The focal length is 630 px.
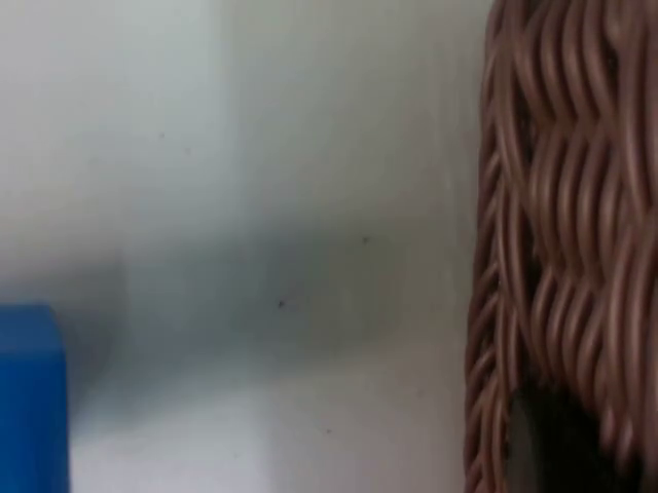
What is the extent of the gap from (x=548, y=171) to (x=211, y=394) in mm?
80

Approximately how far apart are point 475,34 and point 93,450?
122mm

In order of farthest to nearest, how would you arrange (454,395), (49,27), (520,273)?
(454,395)
(520,273)
(49,27)

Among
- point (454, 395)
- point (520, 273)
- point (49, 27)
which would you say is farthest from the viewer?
point (454, 395)

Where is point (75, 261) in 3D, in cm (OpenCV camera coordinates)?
(-4.6, 0.1, 11.4)

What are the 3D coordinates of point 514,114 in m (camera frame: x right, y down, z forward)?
(0.037, -0.029, 0.129)

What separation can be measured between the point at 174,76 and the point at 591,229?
81mm

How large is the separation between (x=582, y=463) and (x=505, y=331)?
0.132 ft

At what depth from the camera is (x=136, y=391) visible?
0.399 ft

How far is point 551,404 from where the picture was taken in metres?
0.116

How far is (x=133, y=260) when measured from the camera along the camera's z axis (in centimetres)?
11.9

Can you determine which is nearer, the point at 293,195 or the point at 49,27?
the point at 49,27

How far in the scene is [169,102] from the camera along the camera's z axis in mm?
119

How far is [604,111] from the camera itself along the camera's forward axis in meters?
0.107

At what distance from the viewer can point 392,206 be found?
14.5cm

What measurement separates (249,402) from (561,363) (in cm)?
6.3

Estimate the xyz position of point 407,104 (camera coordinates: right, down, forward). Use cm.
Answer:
(1.7, -3.5, 14.4)

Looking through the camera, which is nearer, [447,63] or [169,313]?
[169,313]

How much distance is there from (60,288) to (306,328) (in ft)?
0.166

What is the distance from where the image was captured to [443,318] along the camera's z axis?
15.5 cm

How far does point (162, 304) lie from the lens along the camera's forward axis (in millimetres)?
122

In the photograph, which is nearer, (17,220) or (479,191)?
(17,220)

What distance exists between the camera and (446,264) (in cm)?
15.4
